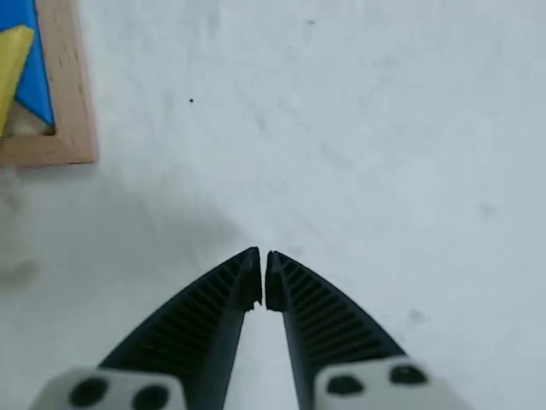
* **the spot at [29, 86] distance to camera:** 11.9 cm.
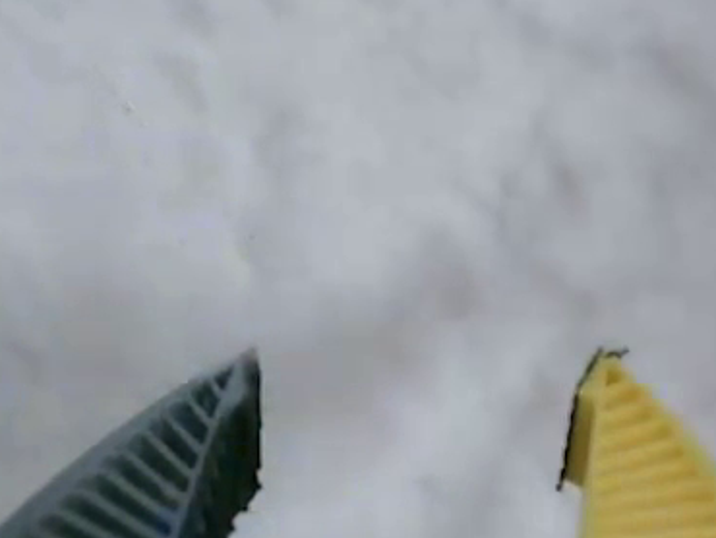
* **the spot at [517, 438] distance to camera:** 15.3 cm.
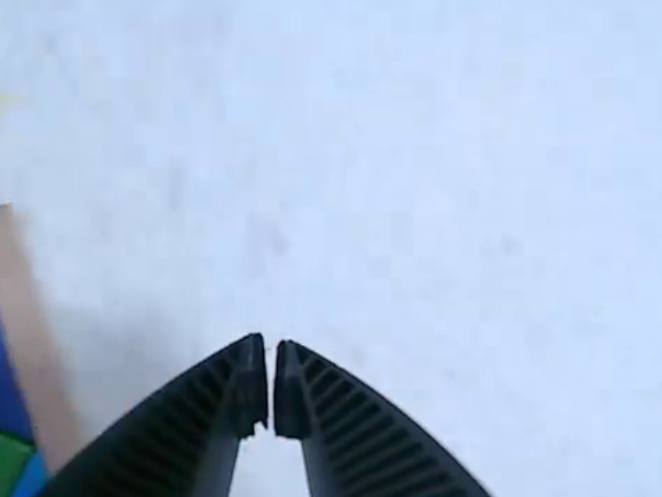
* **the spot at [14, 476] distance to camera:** 14.4 cm.
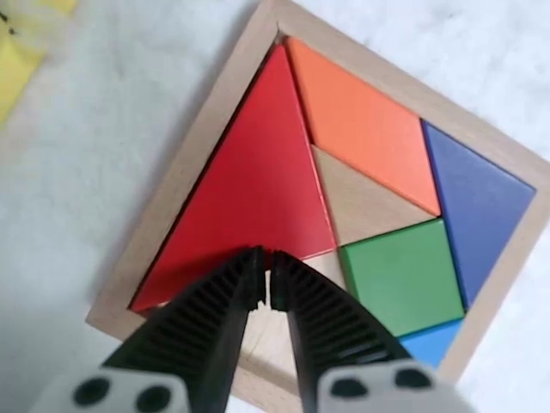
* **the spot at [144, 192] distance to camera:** 13.0 cm.
